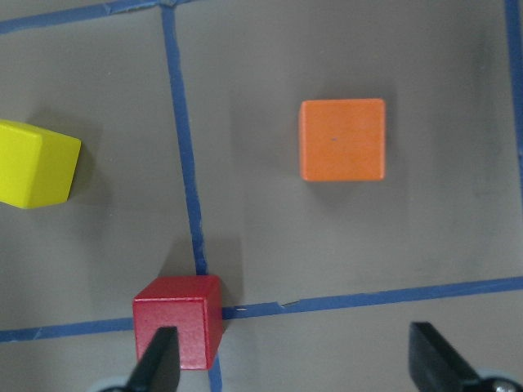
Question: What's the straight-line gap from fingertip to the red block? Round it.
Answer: approx. 10 centimeters

